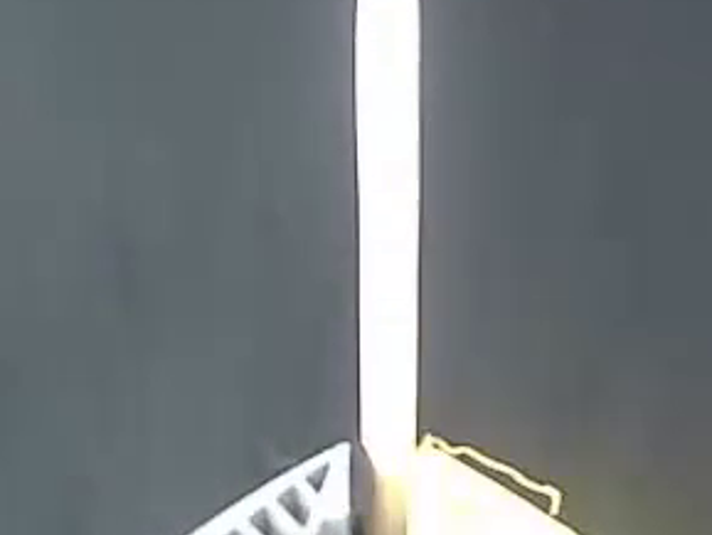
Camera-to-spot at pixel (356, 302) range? 32.9 centimeters
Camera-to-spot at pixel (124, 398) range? 31.6 centimeters
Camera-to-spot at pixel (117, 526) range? 29.6 centimeters
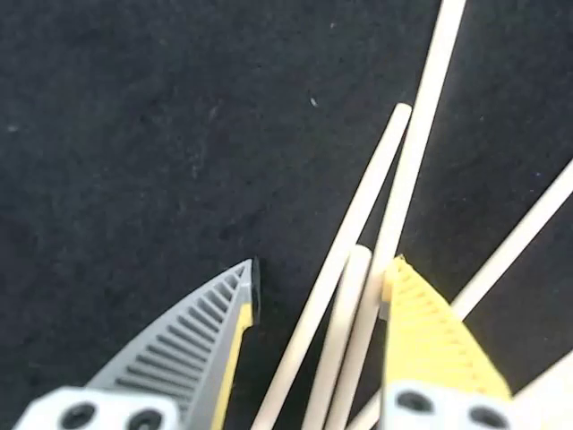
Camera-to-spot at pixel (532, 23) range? 11.6 centimeters
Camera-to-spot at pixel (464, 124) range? 12.0 centimeters
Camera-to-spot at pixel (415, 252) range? 12.6 centimeters
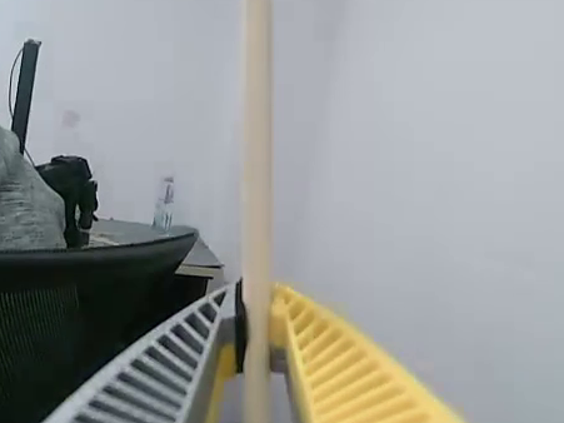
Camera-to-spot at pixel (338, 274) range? 139.1 centimeters
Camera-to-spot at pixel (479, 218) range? 98.1 centimeters
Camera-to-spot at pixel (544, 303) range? 84.8 centimeters
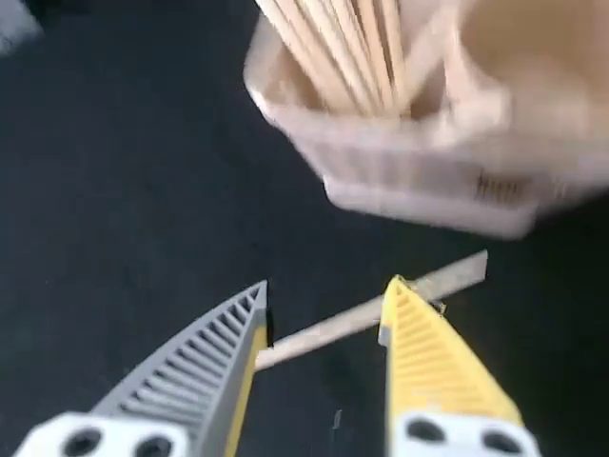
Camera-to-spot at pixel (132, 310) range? 33.9 centimeters
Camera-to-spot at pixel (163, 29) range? 37.4 centimeters
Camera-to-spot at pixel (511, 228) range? 27.6 centimeters
